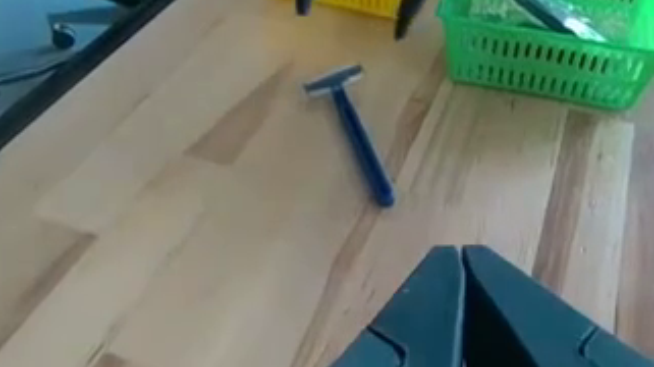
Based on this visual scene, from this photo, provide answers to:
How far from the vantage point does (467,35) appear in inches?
16.59

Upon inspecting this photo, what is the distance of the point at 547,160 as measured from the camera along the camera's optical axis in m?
0.396

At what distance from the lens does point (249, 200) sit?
38.0 centimetres

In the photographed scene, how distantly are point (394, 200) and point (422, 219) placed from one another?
0.068 ft

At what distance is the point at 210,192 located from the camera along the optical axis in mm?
386

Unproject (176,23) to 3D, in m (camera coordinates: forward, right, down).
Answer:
(0.513, -0.113, -0.122)

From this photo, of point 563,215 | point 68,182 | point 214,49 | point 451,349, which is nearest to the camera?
point 451,349

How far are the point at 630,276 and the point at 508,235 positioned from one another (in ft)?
0.220

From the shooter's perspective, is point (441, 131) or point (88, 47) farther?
point (88, 47)

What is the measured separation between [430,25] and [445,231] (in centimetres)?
21.3

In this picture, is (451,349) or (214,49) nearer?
(451,349)

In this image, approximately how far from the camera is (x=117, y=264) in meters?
0.351

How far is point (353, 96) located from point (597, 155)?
16.4 cm

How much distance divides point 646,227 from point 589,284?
5.9 cm

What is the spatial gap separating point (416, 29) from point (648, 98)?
0.590 feet

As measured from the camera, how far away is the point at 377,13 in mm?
514

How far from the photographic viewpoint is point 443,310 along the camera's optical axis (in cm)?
7.8

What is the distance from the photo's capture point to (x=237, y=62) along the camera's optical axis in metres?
0.475

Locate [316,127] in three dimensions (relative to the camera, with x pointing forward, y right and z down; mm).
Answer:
(423, -5, -36)

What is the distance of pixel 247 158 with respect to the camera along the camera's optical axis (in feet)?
1.326

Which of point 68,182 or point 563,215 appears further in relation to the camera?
point 68,182

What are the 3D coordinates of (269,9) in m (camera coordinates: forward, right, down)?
(0.528, -0.044, -0.139)

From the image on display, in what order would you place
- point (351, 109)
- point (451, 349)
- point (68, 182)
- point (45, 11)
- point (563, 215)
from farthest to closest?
point (45, 11)
point (351, 109)
point (68, 182)
point (563, 215)
point (451, 349)
